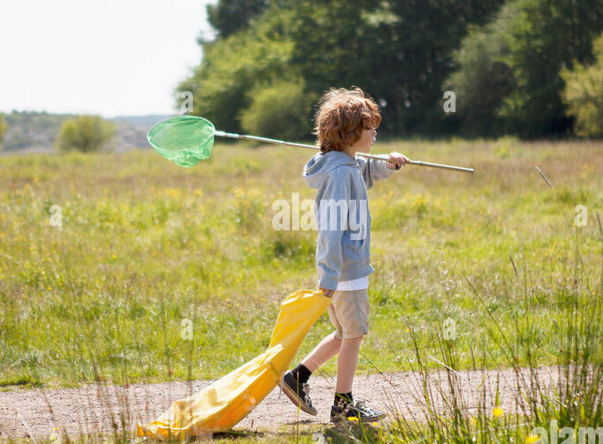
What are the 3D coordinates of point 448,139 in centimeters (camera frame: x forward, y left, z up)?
(5577, -942, 525)

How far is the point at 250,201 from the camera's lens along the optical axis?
1577 centimetres

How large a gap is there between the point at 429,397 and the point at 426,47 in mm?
64634

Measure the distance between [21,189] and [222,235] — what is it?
8.98m

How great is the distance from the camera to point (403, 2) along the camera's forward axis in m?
67.3

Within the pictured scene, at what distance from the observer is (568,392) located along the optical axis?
13.2 ft

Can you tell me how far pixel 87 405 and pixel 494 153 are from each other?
27.5 meters

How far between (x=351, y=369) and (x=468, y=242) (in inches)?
299

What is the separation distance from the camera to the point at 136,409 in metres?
6.01

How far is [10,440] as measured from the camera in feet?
16.8

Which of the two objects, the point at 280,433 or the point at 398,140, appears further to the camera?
the point at 398,140

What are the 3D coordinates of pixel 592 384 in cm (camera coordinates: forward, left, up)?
(401, -136, -76)

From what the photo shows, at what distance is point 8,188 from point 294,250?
41.5 ft

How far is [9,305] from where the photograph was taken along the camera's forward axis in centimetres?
948

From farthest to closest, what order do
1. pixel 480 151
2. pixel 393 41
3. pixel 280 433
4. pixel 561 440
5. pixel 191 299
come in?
pixel 393 41, pixel 480 151, pixel 191 299, pixel 280 433, pixel 561 440

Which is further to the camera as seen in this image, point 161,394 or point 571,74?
point 571,74

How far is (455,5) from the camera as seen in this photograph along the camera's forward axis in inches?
2568

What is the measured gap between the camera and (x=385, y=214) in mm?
15482

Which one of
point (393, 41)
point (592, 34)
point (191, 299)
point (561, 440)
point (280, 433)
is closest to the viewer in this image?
point (561, 440)

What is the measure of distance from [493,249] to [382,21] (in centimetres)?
5569

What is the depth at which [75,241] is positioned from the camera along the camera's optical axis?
44.2ft

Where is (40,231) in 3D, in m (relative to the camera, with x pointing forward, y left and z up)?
(14.34, 4.27, -0.16)

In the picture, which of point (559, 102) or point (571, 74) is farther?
point (559, 102)
